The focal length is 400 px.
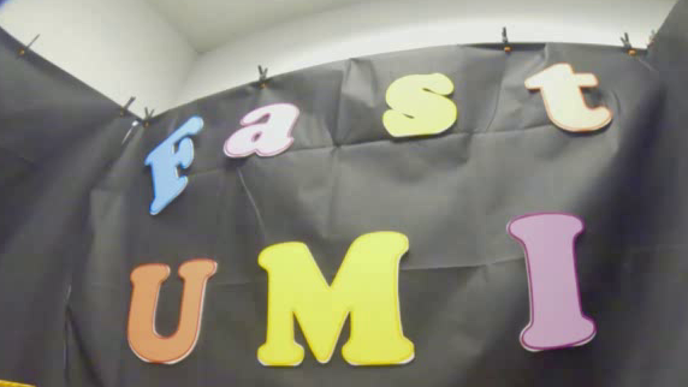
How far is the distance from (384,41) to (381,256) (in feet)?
4.687

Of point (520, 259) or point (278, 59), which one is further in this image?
point (278, 59)

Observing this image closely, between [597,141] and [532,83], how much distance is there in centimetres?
28.7

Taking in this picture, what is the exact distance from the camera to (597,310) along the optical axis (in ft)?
1.946

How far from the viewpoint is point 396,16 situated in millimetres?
1926

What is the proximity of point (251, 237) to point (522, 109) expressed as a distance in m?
0.787

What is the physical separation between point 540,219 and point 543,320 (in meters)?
0.234

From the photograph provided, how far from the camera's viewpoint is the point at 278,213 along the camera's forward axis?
98.0 cm

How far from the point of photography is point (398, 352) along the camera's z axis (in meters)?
0.687

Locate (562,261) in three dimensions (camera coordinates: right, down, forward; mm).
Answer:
(414, 134, 650)

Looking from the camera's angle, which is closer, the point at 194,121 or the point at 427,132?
the point at 427,132

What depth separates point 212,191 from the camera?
3.719 feet

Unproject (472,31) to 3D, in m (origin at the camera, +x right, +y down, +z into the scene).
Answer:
(0.530, -0.930, 1.683)

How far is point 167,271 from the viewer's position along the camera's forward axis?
1.039 m

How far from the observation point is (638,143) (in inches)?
29.49

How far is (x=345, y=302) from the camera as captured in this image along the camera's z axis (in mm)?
786

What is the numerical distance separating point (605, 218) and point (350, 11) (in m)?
1.982

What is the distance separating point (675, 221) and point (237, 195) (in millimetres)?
1103

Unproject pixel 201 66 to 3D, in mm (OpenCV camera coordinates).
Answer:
(-980, -996, 2327)

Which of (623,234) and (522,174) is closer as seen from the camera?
(623,234)

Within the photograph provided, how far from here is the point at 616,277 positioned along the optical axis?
62.0cm

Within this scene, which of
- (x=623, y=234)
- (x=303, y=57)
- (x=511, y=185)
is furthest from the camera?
(x=303, y=57)

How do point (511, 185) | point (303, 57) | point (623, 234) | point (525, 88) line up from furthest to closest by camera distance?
point (303, 57) → point (525, 88) → point (511, 185) → point (623, 234)
